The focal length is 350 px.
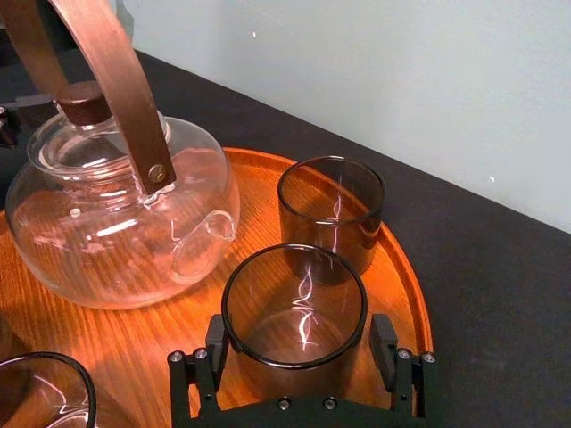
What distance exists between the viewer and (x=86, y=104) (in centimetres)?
19.0

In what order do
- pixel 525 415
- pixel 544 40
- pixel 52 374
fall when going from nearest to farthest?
pixel 52 374, pixel 525 415, pixel 544 40

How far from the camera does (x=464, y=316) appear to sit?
0.227 m

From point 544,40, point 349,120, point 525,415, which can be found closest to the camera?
point 525,415

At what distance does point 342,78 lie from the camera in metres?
0.371

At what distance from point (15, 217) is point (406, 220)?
0.274m

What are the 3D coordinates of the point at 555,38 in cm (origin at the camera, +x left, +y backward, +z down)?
(-18.1, -23.5, -12.2)

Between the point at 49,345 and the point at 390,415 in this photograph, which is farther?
the point at 49,345

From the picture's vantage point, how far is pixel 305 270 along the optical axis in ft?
0.641

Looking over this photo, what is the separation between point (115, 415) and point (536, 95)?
345 mm

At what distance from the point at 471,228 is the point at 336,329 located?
0.161 metres

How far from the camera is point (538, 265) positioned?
25.5cm

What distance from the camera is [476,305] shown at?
23.3 cm

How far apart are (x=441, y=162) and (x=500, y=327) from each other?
17.2 cm

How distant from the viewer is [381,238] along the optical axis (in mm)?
262

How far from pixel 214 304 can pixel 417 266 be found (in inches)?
5.86

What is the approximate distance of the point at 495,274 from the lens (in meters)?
0.251

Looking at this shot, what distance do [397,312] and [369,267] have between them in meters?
0.039

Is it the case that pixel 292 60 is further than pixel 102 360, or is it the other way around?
pixel 292 60

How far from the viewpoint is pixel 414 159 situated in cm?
35.7

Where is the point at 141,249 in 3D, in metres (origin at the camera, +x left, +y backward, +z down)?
(0.082, -0.197, 0.017)

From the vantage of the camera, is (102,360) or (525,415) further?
(102,360)

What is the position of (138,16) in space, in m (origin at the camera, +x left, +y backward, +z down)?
(0.256, -0.598, -0.350)
